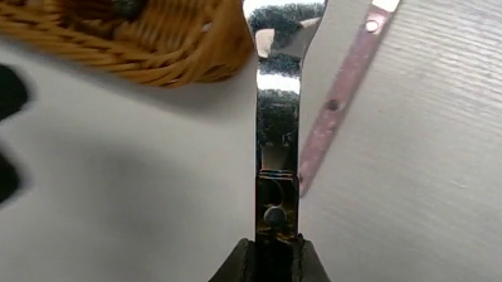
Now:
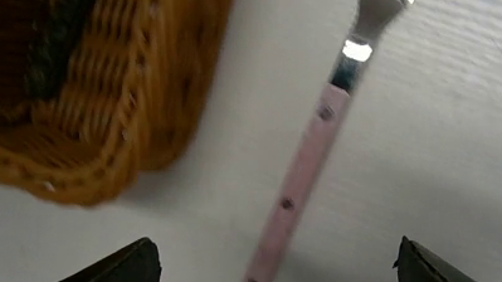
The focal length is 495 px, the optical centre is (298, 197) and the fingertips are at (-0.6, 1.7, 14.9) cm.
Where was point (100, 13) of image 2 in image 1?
out of view
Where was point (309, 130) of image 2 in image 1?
[356, 42]
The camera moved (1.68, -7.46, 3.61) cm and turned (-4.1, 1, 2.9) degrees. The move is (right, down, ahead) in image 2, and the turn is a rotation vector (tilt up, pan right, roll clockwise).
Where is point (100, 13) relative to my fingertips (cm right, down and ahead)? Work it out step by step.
Match in image 1: out of view, so can't triangulate
Depth ≈ 24.7 cm
Right of the camera ≈ -10.0 cm
Down from the camera ≈ -9.3 cm
Offset = (right, down, depth) - fingertips = (-10.0, -9.3, 24.7) - (-0.6, 1.7, 14.9) = (-9.4, -11.0, 9.8) cm
Between the fingers? no
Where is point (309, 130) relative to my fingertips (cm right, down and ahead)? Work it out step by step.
Match in image 1: (356, 42)
Lens distortion: small
Without the rotation = (356, 42) rotated by (4.1, -1, -2.9) degrees = (340, 0)
Shift in y = 0 - 130 = -130 px
Pixels from centre = 0 - 197 = -197 px
Depth = (focal length * move down - pixels from centre * move ahead) / shift = (495 * (-7.46) - (-197) * 3.61) / (-130) = (-3692.7 - (-711.17)) / (-130) = -2981.53 / (-130) = 22.9 cm
Right of the camera = (x - centre x) * depth / focal length = (309 - 298) * 22.9 / 495 = 0.5 cm
Down from the camera = (y - centre y) * depth / focal length = (130 - 197) * 22.9 / 495 = -3.1 cm
Offset = (right, down, depth) - fingertips = (0.5, -3.1, 22.9) - (-0.6, 1.7, 14.9) = (1.1, -4.8, 8.0) cm
Between the fingers? no
